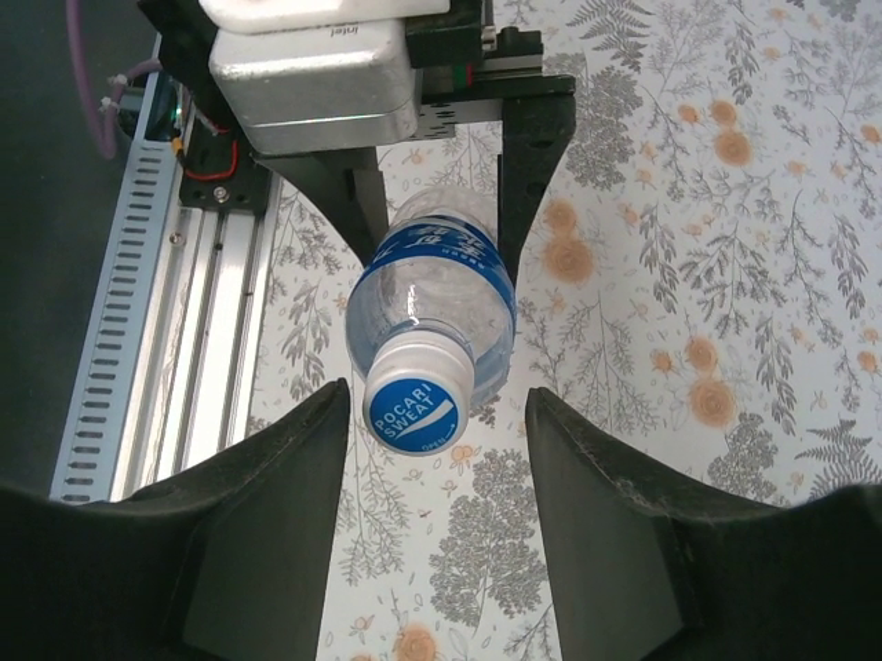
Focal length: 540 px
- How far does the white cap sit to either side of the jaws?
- left: 0.4 cm
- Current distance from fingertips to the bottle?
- about 3.4 cm
